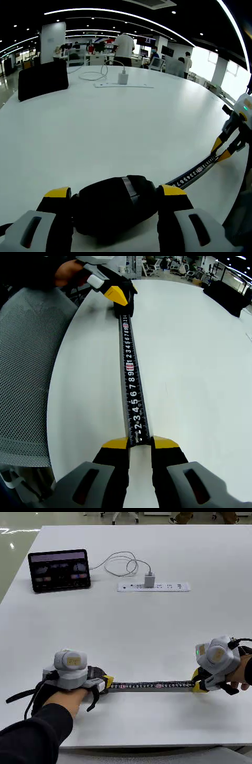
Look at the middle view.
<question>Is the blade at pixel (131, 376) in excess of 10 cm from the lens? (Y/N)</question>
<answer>Y.</answer>
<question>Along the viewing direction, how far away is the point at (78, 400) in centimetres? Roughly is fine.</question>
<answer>15 cm.</answer>
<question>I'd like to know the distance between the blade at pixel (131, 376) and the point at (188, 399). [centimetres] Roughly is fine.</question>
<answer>8 cm.</answer>
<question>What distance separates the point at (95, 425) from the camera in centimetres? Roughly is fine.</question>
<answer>13 cm.</answer>
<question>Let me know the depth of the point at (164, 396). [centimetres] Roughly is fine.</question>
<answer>14 cm.</answer>
